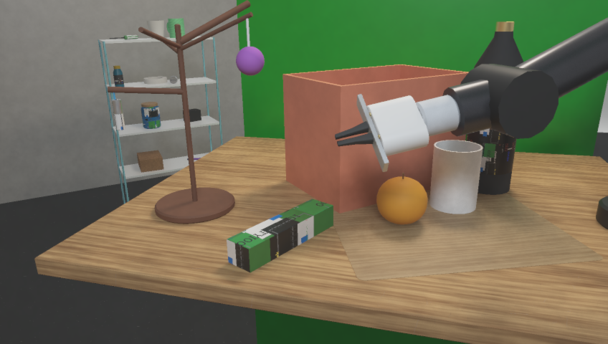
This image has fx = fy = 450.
how far away is the battery at x=118, y=114 from the camera in this shot
In centimeters, please. Leave out the unit. Answer: 74.6
dist the mug at x=455, y=176 to the point at x=556, y=320? In centimeters, please. Leave out the unit. Answer: 30.0
Need depth of the point at x=154, y=115 from the camera. In centimeters, please. Leave out the unit. Answer: 228.3
How much further away from here is the point at x=389, y=77 than the mug at x=455, y=176? In centimeters, please. Leave out the unit. Answer: 24.9
Looking at this photo, what's the depth of the ball at x=249, y=61? In centimeters, please. Leave out the unit. Answer: 66.5
Is the box at x=279, y=234 nearer than 30 centimetres to the camera or not? Answer: nope
Estimate depth: the point at x=284, y=245. In centimeters, please. Leave out the unit. Answer: 65.6
